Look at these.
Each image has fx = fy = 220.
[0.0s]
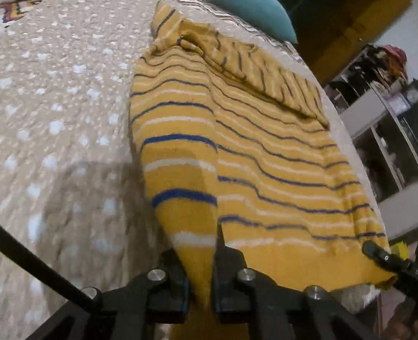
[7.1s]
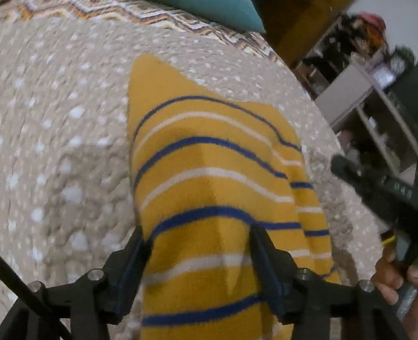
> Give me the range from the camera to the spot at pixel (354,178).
0.215 metres.
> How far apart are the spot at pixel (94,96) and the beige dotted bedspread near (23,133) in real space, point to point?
0.094 metres.
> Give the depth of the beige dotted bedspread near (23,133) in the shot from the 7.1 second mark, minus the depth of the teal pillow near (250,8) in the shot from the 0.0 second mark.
-0.522 metres.
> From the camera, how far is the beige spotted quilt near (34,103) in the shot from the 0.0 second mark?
0.162 metres.
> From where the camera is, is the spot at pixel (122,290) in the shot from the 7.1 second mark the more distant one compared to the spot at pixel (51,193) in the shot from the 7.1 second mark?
No.
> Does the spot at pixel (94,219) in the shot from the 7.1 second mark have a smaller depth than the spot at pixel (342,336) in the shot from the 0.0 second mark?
No.
